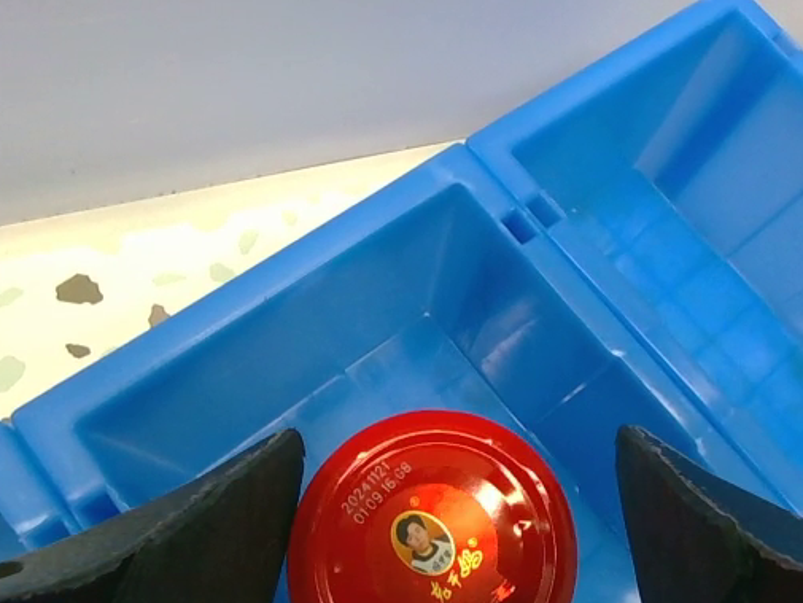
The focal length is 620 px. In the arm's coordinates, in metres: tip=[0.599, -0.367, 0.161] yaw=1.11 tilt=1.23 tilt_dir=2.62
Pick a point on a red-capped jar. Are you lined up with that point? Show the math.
Red-capped jar: pixel (431, 560)
Spot straight below the gripper: (460, 438)
Error right in the image ~ -0.006 m
Error up in the image ~ -0.028 m
Image right, in the arm's axes = (cos(yaw), sin(yaw)) = (cos(1.11), sin(1.11)) = (0.445, 0.896)
Image up, in the arm's axes = (-sin(yaw), cos(yaw)) = (-0.896, 0.445)
Move = error right * image right + error up * image up = -0.006 * (0.445, 0.896) + (-0.028) * (-0.896, 0.445) = (0.022, -0.018) m
New position = tip + move = (0.599, -0.367) + (0.022, -0.018) = (0.621, -0.385) m
Length of the move = sqrt(0.022**2 + (-0.018)**2) = 0.028 m
Lined up (within 0.02 m)? 0.028 >= 0.02, so no
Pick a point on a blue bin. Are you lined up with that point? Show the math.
Blue bin: pixel (453, 188)
Spot straight below the gripper: (460, 438)
Error right in the image ~ -0.001 m
Error up in the image ~ 0.089 m
Image right, in the arm's axes = (cos(yaw), sin(yaw)) = (cos(1.11), sin(1.11)) = (0.445, 0.896)
Image up, in the arm's axes = (-sin(yaw), cos(yaw)) = (-0.896, 0.445)
Move = error right * image right + error up * image up = -0.001 * (0.445, 0.896) + 0.089 * (-0.896, 0.445) = (-0.080, 0.039) m
New position = tip + move = (0.599, -0.367) + (-0.080, 0.039) = (0.519, -0.328) m
Length of the move = sqrt((-0.080)**2 + 0.039**2) = 0.089 m
Lined up (within 0.02 m)? 0.089 >= 0.02, so no
